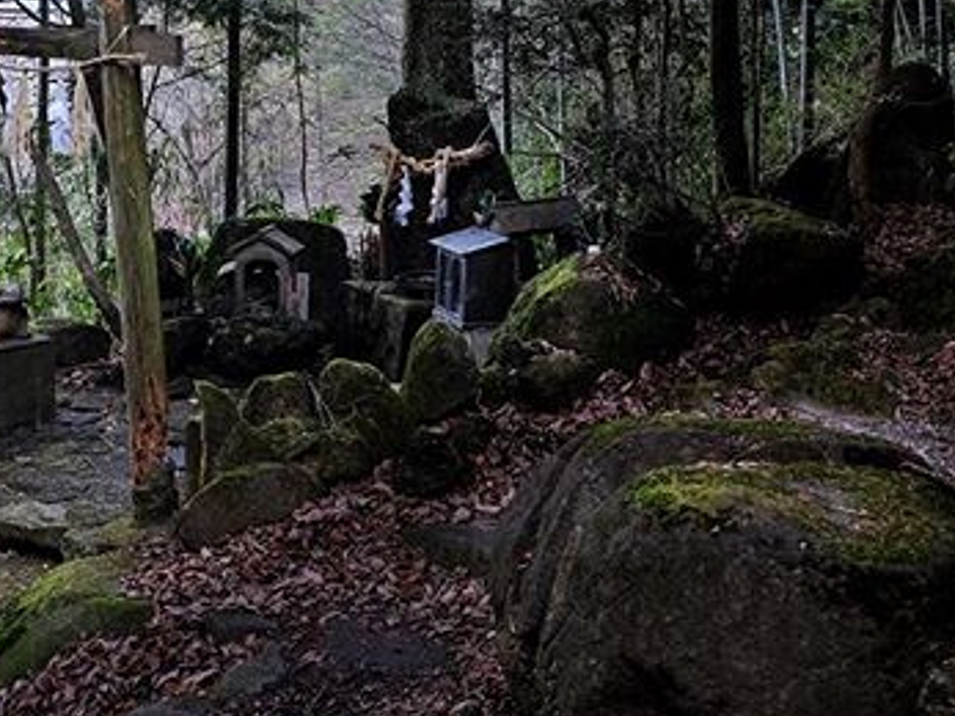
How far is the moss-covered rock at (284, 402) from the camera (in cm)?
610.9
